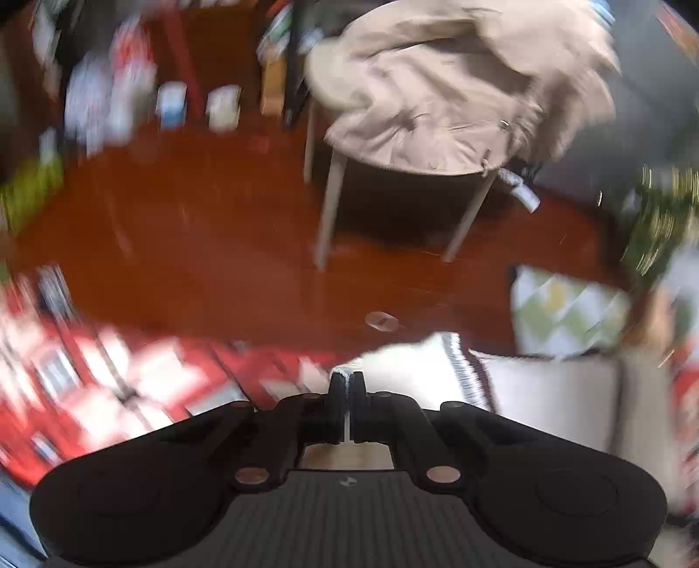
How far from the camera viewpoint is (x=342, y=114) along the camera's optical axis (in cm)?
44.4

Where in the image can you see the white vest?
(415,362)

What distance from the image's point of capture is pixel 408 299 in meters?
0.801

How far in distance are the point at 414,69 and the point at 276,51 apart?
744 mm

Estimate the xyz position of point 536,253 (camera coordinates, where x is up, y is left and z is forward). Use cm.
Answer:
(17.3, -63.2, 95.4)

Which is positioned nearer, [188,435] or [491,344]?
[188,435]

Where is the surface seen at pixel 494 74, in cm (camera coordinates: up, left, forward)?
(36.6, -23.1, 38.0)

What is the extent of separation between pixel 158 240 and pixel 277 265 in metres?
0.361

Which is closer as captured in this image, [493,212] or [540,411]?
[540,411]

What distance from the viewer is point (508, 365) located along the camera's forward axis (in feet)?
0.662

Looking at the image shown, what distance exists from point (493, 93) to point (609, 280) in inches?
40.32

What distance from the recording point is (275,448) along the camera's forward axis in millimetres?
70

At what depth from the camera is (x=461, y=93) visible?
411 mm

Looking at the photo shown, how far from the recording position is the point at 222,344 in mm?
181

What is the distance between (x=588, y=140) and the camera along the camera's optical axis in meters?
0.824

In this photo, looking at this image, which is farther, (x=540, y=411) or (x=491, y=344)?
(x=491, y=344)

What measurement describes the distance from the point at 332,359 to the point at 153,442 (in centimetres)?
13.0

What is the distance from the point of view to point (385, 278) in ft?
2.689
